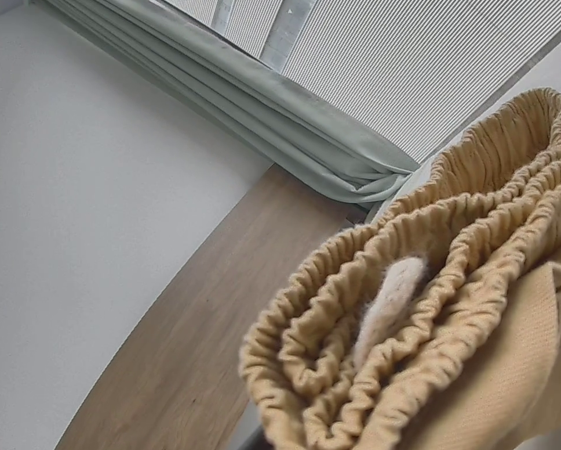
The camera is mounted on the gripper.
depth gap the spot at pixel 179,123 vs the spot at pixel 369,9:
48 cm
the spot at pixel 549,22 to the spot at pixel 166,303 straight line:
146 cm
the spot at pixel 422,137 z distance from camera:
104 cm
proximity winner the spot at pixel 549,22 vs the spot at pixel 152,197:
The spot at pixel 549,22
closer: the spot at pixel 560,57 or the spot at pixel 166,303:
The spot at pixel 560,57
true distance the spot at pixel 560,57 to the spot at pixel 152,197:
135 cm
